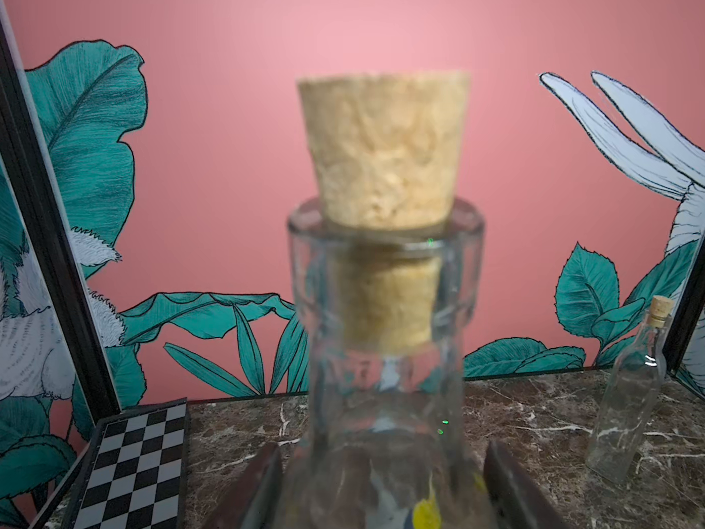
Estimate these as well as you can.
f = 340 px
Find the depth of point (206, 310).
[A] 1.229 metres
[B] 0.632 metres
[B]
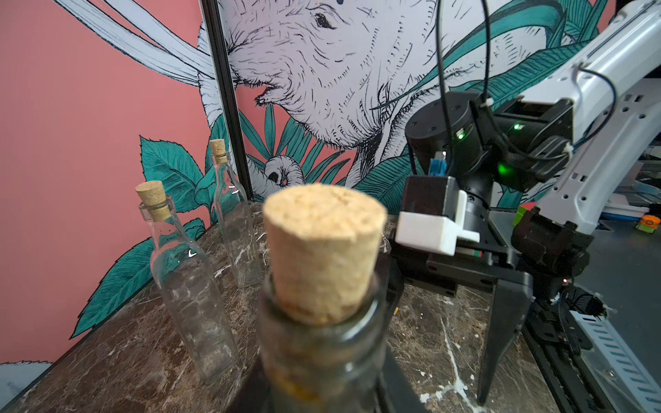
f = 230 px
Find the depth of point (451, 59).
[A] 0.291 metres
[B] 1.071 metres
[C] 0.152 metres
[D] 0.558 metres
[D]
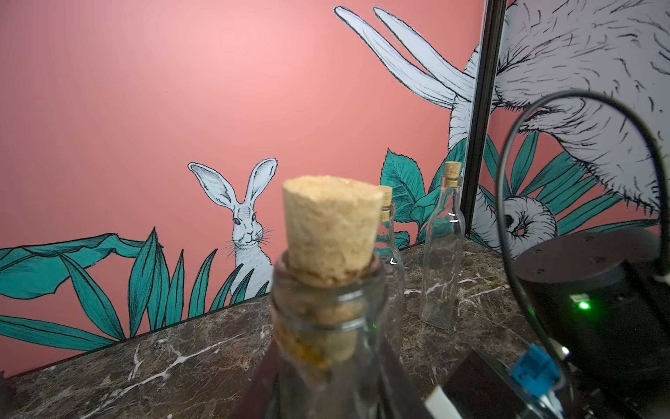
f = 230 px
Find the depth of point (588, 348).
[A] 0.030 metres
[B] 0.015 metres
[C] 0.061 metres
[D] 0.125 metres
[D]
